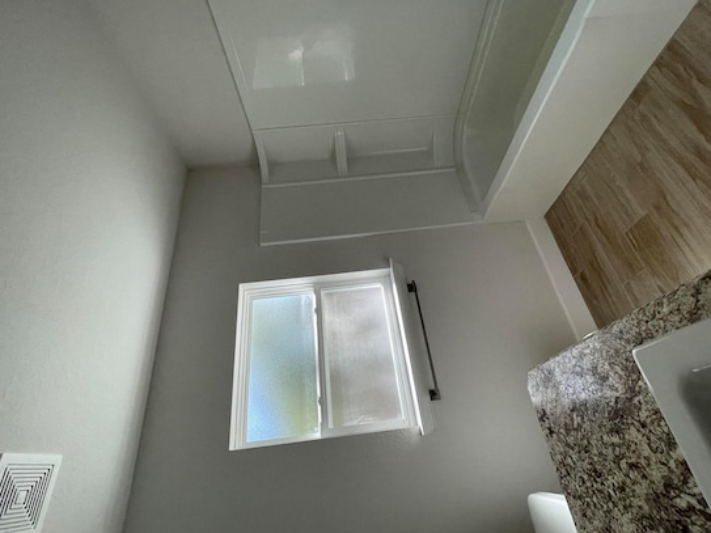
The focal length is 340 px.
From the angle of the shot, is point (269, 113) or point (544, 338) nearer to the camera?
point (544, 338)

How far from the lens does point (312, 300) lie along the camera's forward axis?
182 centimetres

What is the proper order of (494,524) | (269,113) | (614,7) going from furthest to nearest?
(269,113) → (494,524) → (614,7)

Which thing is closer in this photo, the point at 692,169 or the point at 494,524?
the point at 692,169

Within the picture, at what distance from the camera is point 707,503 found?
37 cm

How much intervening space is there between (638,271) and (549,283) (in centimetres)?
46

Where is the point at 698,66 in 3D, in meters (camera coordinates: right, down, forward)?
(1.05, -0.61, 1.00)

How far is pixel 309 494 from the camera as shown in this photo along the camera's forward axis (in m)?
1.29

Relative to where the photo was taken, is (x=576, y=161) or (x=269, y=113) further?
(x=269, y=113)

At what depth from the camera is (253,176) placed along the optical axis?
7.20ft

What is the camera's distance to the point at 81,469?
1098 mm

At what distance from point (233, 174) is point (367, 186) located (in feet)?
2.81

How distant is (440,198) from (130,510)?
201 centimetres

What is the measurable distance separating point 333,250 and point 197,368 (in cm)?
85

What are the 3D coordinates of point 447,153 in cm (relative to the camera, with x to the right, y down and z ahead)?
(58, -71, 213)

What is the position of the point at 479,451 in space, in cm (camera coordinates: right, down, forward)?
(51, 75, 137)

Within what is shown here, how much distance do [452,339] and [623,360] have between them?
1144mm

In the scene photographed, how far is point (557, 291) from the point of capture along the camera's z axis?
5.58ft

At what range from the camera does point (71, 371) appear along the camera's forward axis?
3.59ft

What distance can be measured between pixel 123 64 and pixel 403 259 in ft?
5.33

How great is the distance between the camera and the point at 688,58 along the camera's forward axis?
40.9 inches

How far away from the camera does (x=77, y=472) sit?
3.55ft

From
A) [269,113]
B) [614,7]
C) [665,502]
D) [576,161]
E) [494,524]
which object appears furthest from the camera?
[269,113]
